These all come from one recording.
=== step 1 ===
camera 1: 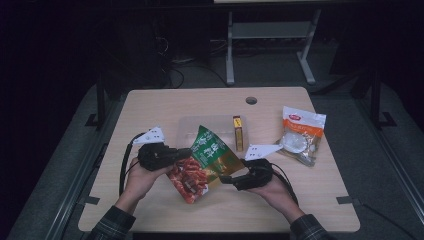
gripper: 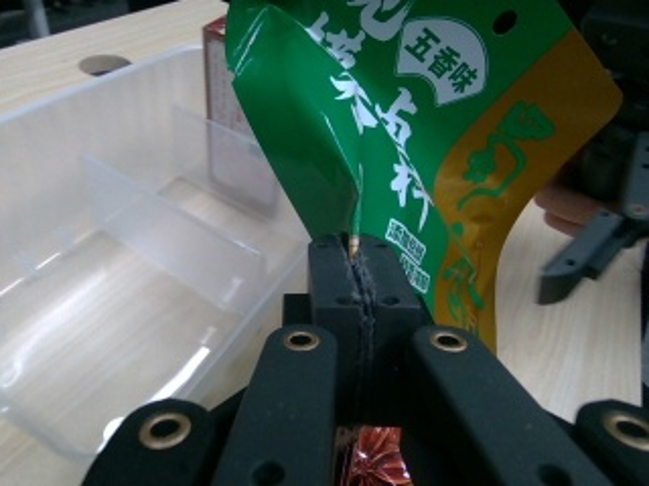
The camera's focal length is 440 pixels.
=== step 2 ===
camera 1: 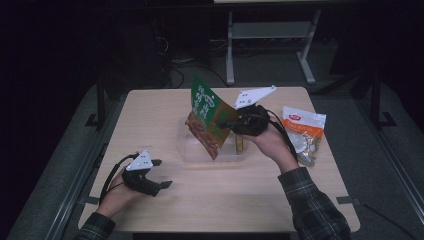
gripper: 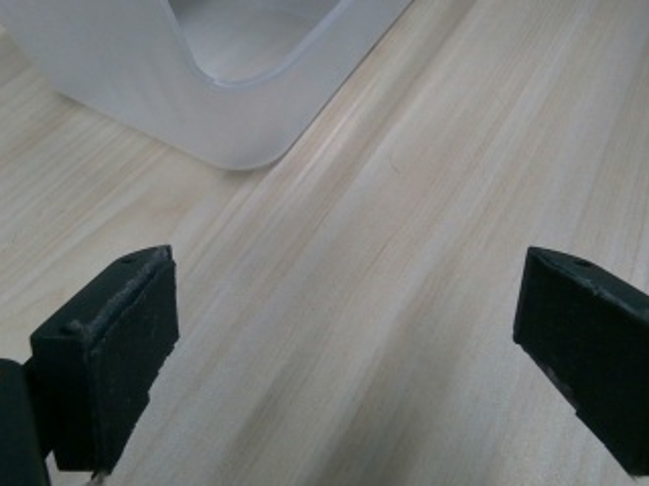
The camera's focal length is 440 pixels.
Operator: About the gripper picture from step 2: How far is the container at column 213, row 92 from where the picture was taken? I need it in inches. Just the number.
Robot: 5.2
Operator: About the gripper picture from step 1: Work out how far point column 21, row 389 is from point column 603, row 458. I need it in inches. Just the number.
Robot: 9.5
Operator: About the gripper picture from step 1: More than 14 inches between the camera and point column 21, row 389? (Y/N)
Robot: N
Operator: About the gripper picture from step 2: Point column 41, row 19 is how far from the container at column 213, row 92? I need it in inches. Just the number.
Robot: 2.9
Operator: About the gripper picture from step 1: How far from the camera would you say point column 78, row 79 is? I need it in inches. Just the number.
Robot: 15.8
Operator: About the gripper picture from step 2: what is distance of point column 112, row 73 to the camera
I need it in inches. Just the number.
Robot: 6.1
